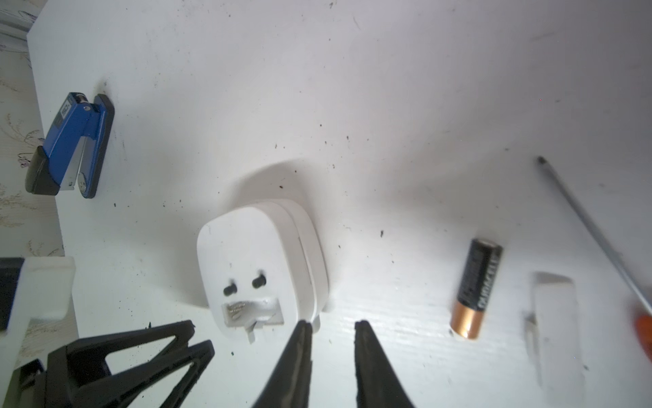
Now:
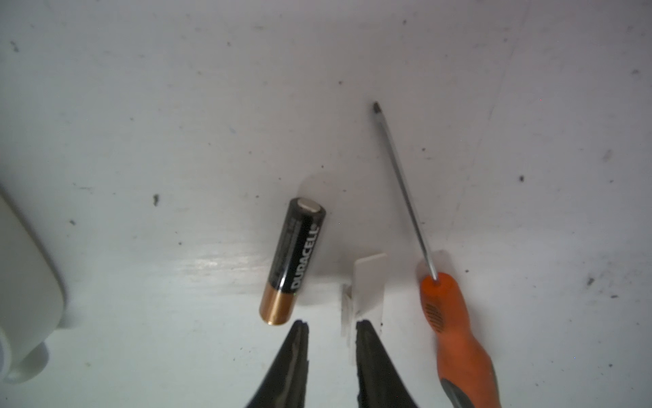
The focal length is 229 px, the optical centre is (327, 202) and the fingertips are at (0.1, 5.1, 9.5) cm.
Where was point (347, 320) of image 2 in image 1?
[535, 348]
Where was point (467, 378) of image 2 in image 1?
out of view
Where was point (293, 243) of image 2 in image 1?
[478, 269]
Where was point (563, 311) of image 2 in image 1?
out of view
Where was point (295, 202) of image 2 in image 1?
[476, 240]
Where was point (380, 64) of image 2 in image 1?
[542, 129]
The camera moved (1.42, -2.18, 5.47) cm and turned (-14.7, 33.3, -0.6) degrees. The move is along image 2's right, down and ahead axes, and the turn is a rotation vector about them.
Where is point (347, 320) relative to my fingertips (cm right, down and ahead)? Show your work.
Match in image 1: (535, 348)
Lens distortion: small
With the camera's turn undone = (535, 348) rotated by (14.7, -33.3, 0.6) degrees = (353, 252)
Shift in y = 252 - 320 = -68 px
Pixels from centre = 252 - 202 = 50 px
Depth = (focal length * move down - pixels from centre * move ahead) / shift = (229 * (-2.18) - 50 * 5.47) / (-68) = (-499.22 - 273.5) / (-68) = -772.72 / (-68) = 11.4 cm
Right of the camera ~ 1.0 cm
Down from the camera ~ 5.5 cm
Offset = (right, down, depth) - fingertips = (1.0, 5.5, 11.4) - (0.1, 5.1, 9.5) = (0.9, 0.4, 1.9) cm
Between the fingers? no
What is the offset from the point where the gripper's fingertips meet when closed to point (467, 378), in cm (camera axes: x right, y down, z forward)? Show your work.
Match in image 1: out of view, so can't triangulate
Depth by eye ~ 10.1 cm
Right of the camera ~ 6.2 cm
Down from the camera ~ 7.3 cm
Offset = (right, down, depth) - fingertips = (6.2, 7.3, 10.1) - (0.1, 5.1, 9.5) = (6.1, 2.2, 0.6) cm
Between the fingers? no
